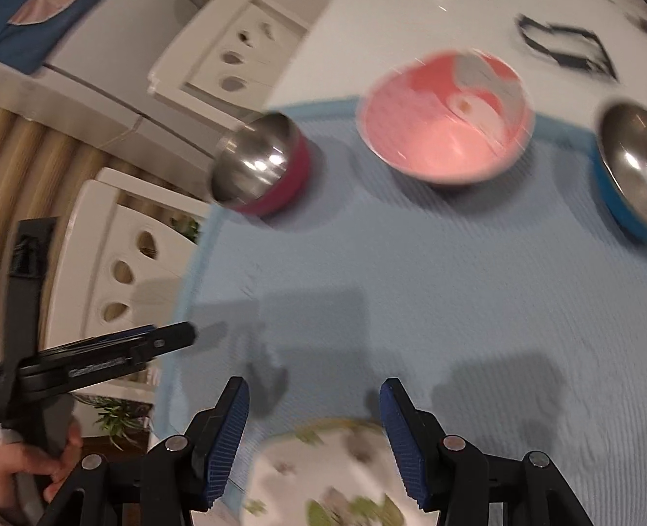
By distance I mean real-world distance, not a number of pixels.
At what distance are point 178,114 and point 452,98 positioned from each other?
0.82 meters

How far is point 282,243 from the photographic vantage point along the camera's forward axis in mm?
289

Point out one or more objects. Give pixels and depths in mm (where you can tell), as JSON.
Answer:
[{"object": "white chair", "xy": [132, 265], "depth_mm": 371}, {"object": "white tabletop", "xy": [405, 25]}, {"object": "pink cartoon bowl", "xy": [444, 118], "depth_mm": 237}, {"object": "blue mat", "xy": [454, 304], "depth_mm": 203}, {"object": "blue steel bowl", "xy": [645, 172]}, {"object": "magenta steel bowl", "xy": [259, 167], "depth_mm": 305}]

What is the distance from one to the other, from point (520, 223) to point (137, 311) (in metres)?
0.48

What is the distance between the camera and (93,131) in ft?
2.30

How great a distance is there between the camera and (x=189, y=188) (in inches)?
50.72

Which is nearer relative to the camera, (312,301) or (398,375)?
(398,375)

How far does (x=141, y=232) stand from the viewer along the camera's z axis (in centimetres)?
37.8

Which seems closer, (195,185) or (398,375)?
(398,375)

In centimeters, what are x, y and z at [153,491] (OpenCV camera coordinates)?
(-3.7, 4.8, 4.3)

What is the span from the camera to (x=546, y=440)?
14.0 centimetres

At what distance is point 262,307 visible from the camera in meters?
0.28

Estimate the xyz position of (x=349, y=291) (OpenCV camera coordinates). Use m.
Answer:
(0.021, 0.023, 0.243)

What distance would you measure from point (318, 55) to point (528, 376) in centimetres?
47.5

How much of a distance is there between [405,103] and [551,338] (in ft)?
0.71

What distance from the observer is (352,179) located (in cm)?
27.5

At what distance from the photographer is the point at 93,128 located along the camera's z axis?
0.68m

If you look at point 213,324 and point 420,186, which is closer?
point 420,186
